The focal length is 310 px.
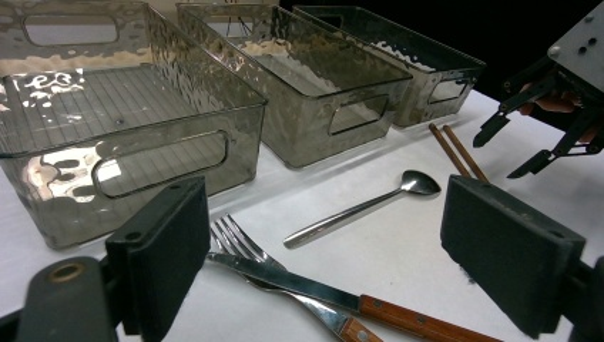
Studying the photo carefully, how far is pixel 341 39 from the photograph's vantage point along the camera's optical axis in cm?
38.6

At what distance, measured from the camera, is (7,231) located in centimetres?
19.5

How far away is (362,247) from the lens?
0.776 feet

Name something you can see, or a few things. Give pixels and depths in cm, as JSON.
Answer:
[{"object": "fork", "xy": [238, 241], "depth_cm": 21.9}]

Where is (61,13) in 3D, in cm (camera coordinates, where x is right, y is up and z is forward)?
(-25.4, 16.7, 32.5)

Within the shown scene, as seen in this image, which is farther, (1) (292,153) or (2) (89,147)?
(1) (292,153)

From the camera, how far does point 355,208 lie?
0.869 ft

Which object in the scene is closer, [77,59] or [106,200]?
[106,200]

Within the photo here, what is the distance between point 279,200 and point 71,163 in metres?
0.14

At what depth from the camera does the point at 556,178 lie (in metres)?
0.37

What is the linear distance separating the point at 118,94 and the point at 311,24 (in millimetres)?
257

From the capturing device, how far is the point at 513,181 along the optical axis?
350 millimetres

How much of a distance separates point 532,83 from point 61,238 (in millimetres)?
409

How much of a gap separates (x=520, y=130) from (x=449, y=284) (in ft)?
1.16

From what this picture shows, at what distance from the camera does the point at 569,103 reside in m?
0.31

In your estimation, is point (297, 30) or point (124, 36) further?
point (297, 30)

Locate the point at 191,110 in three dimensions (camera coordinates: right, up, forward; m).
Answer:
(-0.120, 0.066, 0.335)

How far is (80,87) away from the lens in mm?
333
